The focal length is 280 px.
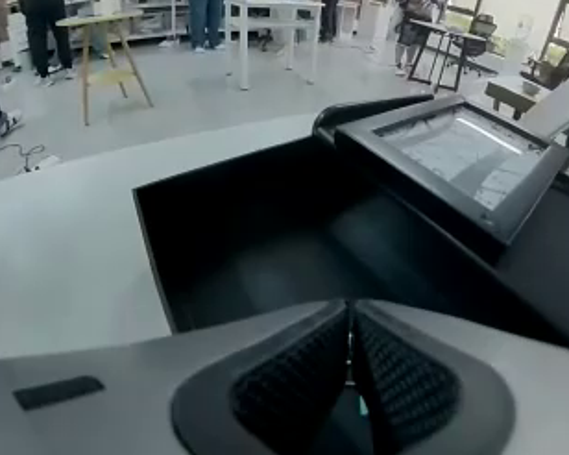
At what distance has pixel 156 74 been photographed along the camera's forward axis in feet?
8.712

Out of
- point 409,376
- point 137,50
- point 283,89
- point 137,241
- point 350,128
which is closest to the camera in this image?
point 409,376

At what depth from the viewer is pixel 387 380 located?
8.9cm

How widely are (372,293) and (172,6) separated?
14.497 feet

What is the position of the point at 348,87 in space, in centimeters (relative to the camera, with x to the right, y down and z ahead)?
(60.1, -138.7, 249.1)

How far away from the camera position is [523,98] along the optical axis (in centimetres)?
86.7

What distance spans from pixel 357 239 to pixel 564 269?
0.426ft

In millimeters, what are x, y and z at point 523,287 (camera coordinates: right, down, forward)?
(101, 32, 96)

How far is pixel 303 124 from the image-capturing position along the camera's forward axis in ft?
1.080

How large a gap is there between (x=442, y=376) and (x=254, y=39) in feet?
14.512

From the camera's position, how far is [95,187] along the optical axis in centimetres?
24.1

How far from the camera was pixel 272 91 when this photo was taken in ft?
7.731

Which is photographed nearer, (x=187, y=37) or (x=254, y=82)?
(x=254, y=82)

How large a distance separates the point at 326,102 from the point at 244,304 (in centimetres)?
235.5

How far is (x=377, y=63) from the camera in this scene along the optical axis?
318.6 cm

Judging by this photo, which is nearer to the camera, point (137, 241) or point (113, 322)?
point (113, 322)

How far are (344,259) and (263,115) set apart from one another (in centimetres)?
204.5

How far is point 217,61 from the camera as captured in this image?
114.81 inches

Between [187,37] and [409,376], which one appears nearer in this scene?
[409,376]

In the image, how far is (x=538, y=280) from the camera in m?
0.096

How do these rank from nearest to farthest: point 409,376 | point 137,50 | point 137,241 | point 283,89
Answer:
point 409,376 → point 137,241 → point 283,89 → point 137,50

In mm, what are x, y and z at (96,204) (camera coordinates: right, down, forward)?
(-160, -14, 228)
